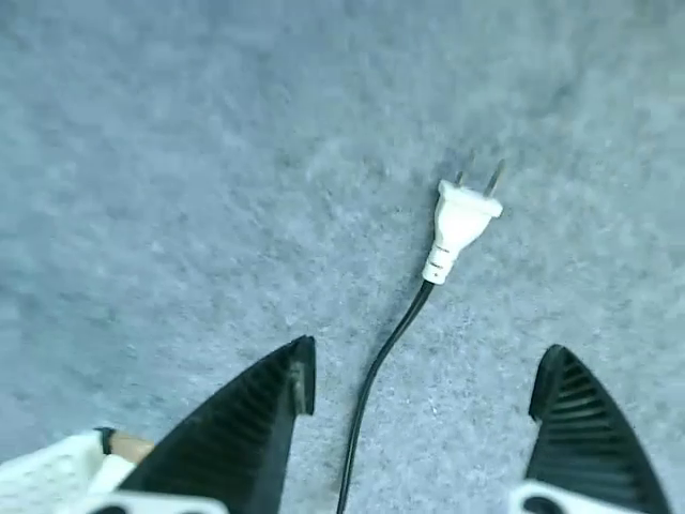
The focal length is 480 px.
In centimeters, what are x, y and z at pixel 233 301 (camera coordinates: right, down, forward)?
(-5.2, 1.8, 20.1)

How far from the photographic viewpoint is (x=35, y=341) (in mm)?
204

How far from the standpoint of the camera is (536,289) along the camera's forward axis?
0.668ft

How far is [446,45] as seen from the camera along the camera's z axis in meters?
0.168

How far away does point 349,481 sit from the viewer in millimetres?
229

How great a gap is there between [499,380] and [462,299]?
46 mm

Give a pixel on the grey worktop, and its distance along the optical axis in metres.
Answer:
[162,161], 0.179 metres

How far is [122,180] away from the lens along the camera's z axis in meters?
0.181

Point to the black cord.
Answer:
[366, 389]

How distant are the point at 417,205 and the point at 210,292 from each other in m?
0.092

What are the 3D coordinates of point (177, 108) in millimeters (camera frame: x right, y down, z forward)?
(-64, -53, 173)

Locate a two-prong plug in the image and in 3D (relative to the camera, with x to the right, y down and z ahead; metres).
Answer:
(462, 214), at (0.039, -0.016, 0.180)

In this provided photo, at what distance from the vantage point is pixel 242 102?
173mm

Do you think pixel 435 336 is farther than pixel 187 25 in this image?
Yes

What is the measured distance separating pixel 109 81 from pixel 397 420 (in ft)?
0.596

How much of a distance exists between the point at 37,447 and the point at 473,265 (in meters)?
0.215

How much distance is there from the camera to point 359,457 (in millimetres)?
231

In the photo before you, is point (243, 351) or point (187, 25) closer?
point (187, 25)

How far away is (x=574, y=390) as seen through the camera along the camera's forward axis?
0.100 metres

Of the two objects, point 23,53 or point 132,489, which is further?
point 23,53
